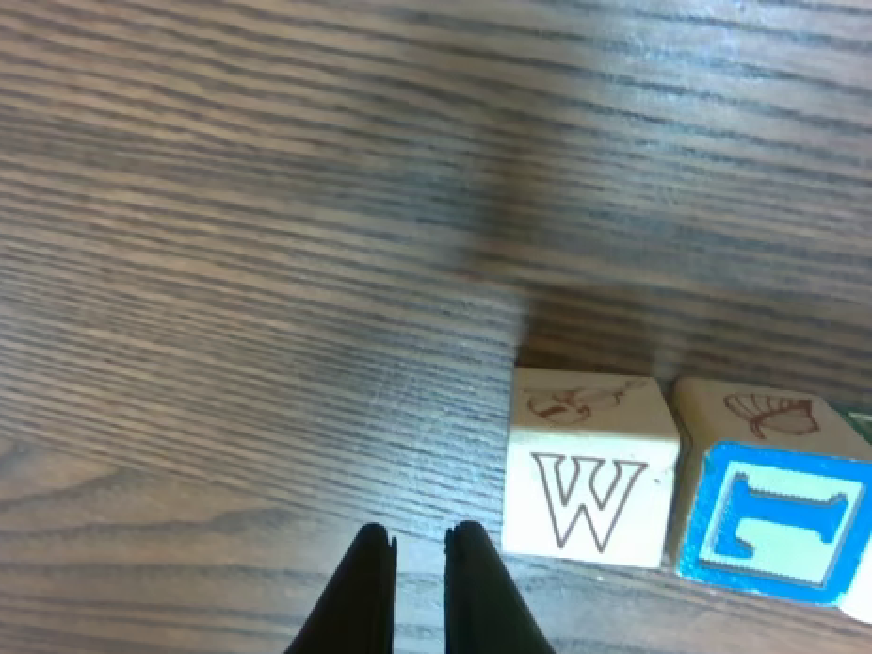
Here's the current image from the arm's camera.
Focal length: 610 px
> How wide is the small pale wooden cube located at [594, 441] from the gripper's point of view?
3.0 centimeters
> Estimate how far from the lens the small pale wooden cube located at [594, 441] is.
10.9 centimeters
